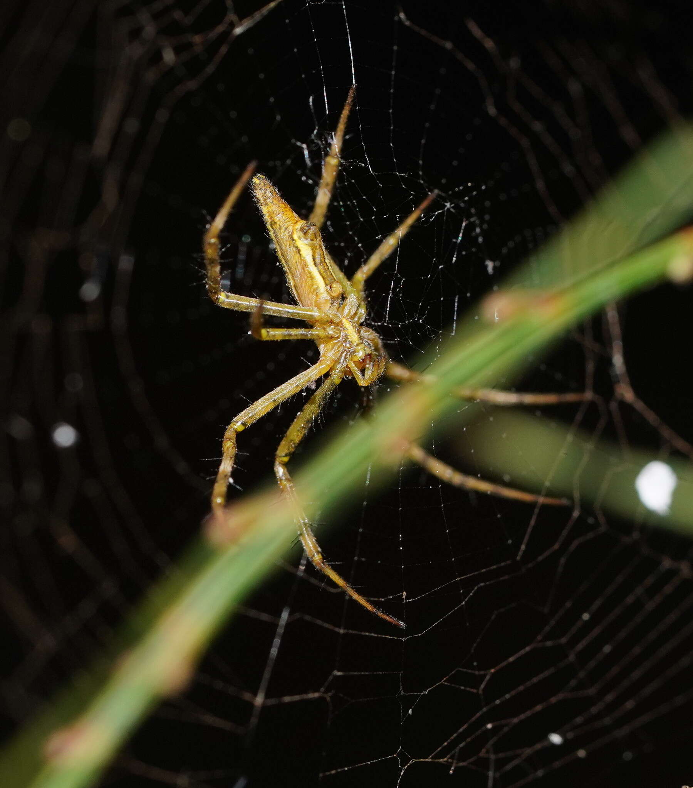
pixel x=73, y=86 observed depth - 5.2 centimetres
camera range to pixel x=267, y=634 - 5.8 centimetres
the spider at x=329, y=334 observed depth - 5.2 centimetres
pixel x=267, y=634 / the spider at x=329, y=334 distance - 1.8 centimetres
pixel x=70, y=386 depth estimate - 5.8 centimetres
pixel x=475, y=189 depth (from camera) - 5.2 centimetres
